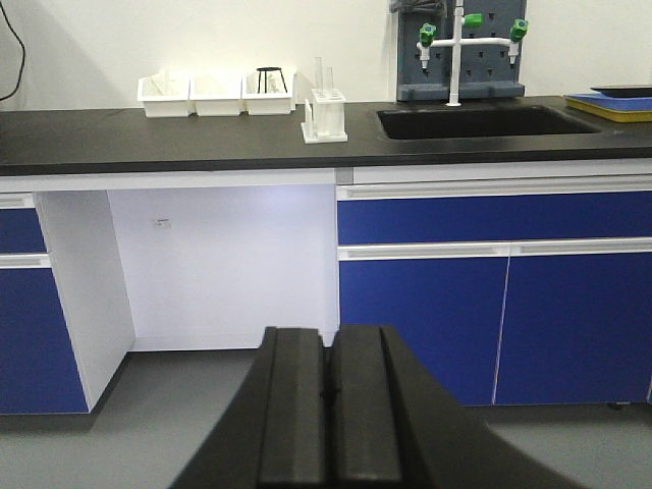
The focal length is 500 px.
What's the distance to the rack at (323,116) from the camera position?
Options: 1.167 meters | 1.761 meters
1.167 meters
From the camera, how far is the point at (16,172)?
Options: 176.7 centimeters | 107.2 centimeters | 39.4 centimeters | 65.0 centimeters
107.2 centimeters
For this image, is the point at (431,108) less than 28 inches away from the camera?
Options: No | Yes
No
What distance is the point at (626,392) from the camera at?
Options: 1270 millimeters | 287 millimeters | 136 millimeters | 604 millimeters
1270 millimeters
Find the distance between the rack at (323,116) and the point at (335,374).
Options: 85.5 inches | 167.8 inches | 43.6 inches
43.6 inches
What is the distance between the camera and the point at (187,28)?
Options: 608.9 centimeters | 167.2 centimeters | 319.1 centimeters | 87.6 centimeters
167.2 centimeters
